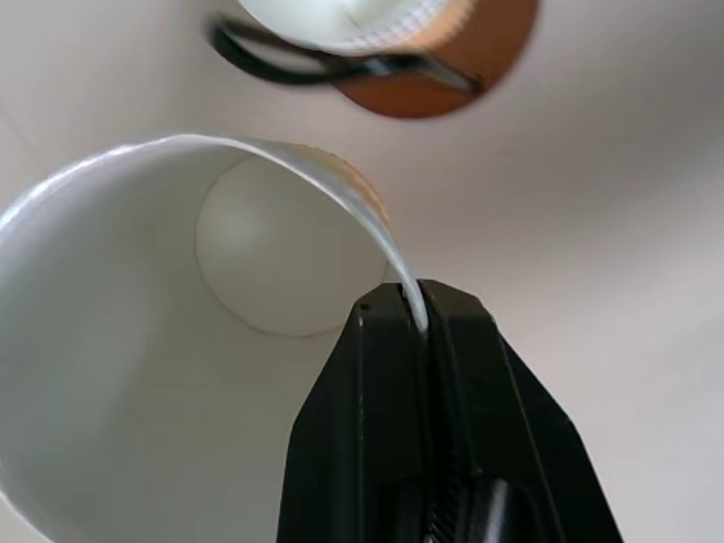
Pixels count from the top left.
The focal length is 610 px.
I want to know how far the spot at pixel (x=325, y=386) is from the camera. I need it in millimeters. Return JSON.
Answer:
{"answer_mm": 70}
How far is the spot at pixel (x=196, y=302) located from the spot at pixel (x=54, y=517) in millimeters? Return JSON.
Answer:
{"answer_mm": 77}
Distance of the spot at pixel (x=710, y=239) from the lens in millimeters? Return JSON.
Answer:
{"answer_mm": 261}
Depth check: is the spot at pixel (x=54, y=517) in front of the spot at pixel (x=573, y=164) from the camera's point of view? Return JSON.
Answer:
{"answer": true}
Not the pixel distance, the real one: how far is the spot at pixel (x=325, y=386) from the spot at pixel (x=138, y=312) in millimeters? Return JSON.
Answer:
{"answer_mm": 84}
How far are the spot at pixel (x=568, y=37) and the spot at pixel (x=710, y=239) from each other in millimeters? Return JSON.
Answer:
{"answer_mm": 106}
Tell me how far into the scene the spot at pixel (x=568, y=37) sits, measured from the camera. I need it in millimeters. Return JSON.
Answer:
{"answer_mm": 253}
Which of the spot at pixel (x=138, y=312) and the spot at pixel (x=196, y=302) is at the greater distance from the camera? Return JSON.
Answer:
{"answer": "spot at pixel (x=196, y=302)"}
